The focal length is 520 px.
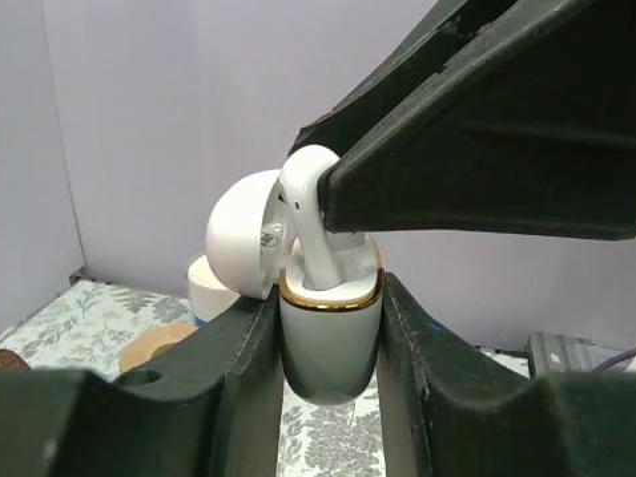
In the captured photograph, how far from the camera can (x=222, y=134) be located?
2.456ft

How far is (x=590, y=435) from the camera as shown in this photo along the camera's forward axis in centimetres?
3.2

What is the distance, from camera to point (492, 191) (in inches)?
4.58

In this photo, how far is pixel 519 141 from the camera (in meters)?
0.113

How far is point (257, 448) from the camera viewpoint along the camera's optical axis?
0.092m

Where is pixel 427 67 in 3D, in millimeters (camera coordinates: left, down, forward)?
(-28, -43, 128)

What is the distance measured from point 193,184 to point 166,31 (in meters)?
0.221

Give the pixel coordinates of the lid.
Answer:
[244, 242]

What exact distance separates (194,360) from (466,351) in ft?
0.145

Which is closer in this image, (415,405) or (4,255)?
(415,405)

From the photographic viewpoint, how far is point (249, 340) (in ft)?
0.305

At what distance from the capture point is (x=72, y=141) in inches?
32.27

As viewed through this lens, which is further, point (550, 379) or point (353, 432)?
point (353, 432)

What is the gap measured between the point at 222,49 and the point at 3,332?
50.8cm

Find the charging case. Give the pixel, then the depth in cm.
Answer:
(330, 322), 10.8 cm

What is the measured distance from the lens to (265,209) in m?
0.107

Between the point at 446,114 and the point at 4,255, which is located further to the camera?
the point at 4,255

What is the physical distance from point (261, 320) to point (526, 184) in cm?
6.7

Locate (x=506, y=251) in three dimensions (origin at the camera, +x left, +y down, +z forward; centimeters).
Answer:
(-26.4, 1.8, 72.2)
